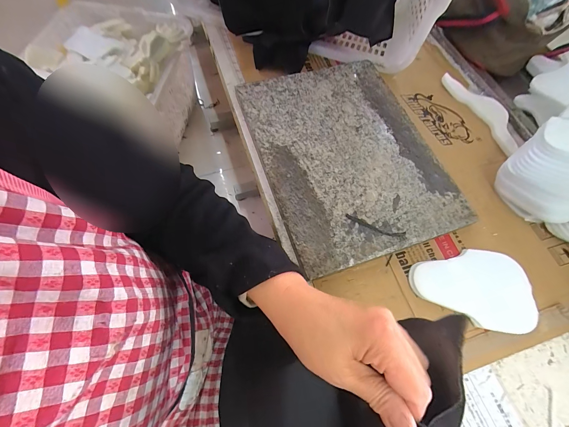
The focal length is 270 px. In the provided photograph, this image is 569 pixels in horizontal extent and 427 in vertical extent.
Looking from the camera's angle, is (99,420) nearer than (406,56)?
Yes

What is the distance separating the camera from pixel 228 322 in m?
0.454

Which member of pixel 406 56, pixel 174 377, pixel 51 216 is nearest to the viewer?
pixel 51 216

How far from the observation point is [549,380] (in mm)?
359

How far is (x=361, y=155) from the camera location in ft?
1.538

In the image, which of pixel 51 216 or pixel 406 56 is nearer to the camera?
pixel 51 216

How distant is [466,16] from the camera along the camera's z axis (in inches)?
24.52

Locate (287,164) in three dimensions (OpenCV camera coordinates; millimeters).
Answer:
(5, -84, 450)

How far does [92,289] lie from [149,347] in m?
0.076

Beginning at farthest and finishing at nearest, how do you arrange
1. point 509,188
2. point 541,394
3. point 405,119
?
point 405,119
point 509,188
point 541,394

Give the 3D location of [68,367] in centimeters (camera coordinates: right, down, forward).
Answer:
(-12.2, 8.7, 15.1)

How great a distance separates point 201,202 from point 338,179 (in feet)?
0.794

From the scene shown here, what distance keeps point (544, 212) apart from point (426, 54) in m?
0.455

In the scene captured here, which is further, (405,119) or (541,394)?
(405,119)

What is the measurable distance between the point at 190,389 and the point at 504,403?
408 millimetres

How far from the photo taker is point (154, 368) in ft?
0.716

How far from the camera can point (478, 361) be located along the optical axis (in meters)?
0.362

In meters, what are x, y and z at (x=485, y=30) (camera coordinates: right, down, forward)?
(0.439, -0.399, 0.579)

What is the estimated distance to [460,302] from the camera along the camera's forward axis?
1.271ft

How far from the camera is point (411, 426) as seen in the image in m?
0.172

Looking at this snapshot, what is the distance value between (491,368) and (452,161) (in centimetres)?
33.4

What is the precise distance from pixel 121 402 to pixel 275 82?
1.767 ft

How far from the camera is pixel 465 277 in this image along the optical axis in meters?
0.397
